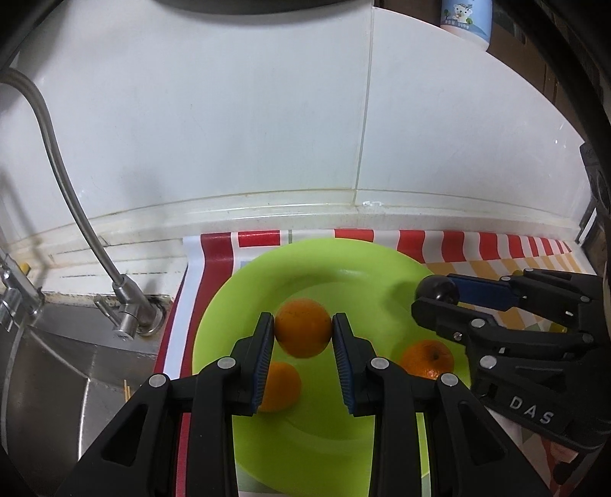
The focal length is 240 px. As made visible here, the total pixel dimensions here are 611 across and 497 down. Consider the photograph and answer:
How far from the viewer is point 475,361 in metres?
0.07

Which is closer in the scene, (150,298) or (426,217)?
(150,298)

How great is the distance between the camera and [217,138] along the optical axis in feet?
0.57

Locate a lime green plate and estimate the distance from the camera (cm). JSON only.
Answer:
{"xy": [343, 267], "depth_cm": 21.2}

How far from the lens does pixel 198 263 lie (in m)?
0.23

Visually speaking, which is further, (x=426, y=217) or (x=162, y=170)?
(x=426, y=217)

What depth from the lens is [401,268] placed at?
205 mm

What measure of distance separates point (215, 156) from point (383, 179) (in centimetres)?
16.3

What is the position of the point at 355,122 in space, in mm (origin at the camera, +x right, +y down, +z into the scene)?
(46, -118, 174)

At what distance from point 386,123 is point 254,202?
147mm

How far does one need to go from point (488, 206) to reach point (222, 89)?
1.116 feet

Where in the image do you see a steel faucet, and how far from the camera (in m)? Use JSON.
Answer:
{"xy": [126, 306], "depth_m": 0.158}

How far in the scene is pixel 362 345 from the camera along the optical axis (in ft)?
0.30

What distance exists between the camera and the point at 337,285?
0.675ft

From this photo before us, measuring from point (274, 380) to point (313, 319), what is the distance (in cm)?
4.9

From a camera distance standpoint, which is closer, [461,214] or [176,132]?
[176,132]

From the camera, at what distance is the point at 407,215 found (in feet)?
0.76

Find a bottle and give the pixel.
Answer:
(465, 18)

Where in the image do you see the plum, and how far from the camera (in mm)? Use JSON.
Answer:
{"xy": [437, 288], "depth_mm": 124}

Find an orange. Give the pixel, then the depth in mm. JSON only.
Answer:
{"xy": [303, 327], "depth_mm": 105}

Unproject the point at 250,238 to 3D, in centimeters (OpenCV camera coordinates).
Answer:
(-5.1, -2.1, 22.5)

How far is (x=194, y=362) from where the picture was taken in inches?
5.40
